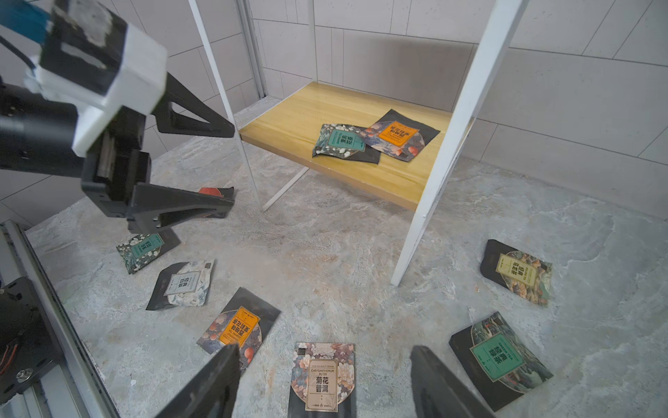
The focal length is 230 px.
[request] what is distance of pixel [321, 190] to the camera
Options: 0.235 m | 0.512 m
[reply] 0.512 m
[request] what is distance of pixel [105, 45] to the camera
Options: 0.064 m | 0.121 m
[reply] 0.121 m
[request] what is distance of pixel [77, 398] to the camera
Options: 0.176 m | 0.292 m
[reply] 0.292 m
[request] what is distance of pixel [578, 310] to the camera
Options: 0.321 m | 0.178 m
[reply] 0.321 m
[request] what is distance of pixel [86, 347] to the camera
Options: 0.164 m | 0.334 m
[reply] 0.334 m
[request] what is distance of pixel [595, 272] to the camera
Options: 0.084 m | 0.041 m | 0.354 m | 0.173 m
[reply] 0.354 m
